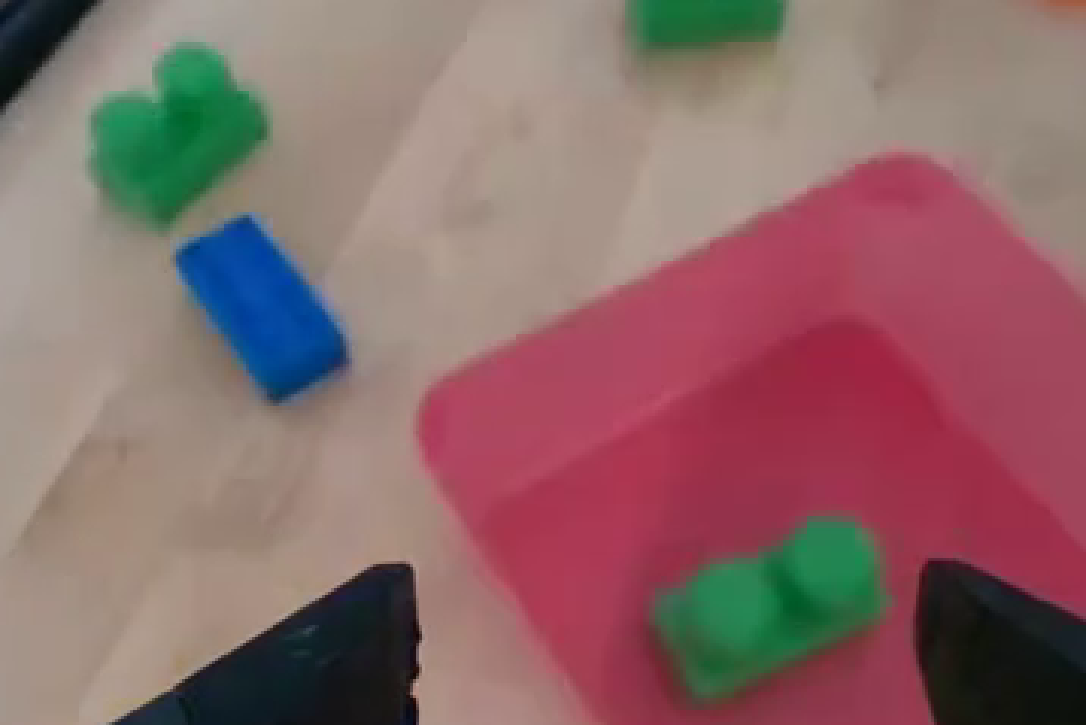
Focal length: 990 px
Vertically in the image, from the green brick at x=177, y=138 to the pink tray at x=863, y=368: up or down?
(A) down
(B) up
A
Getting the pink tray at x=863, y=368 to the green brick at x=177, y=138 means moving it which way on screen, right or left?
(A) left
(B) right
A
